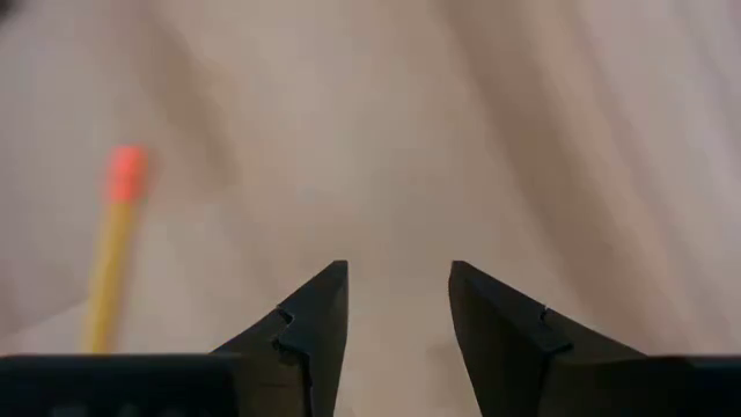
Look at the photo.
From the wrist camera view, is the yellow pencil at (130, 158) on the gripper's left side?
yes

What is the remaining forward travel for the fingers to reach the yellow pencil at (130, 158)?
71 millimeters

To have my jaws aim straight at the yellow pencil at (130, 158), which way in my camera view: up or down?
up

